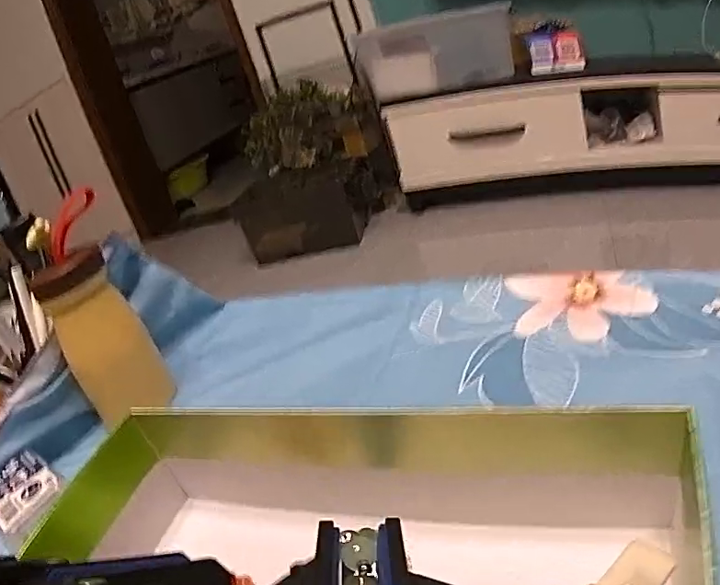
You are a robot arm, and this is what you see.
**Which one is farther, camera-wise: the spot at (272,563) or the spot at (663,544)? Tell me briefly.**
The spot at (272,563) is further.

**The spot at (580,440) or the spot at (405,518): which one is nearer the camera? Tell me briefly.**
Closer: the spot at (580,440)

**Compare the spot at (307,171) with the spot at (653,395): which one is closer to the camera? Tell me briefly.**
The spot at (653,395).

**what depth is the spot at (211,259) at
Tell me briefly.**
That's 211.6 centimetres.

